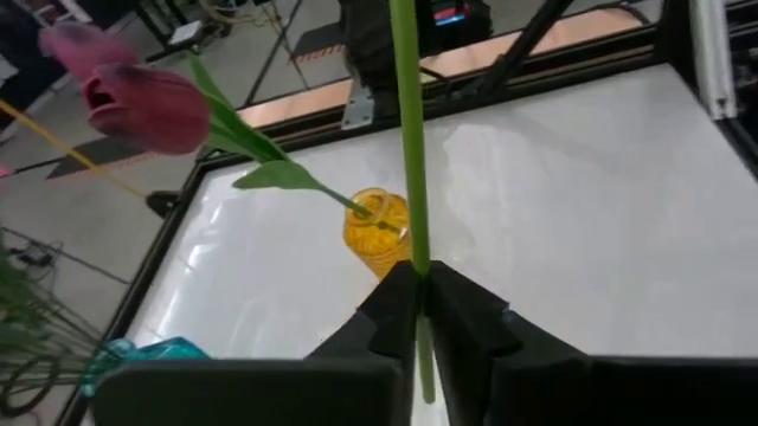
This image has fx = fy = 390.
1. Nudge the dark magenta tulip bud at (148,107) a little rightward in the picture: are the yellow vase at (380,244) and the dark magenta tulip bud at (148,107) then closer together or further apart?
closer together
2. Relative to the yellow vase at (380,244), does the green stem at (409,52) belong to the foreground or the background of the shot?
the foreground
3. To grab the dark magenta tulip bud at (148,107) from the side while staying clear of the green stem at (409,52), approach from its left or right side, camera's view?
left
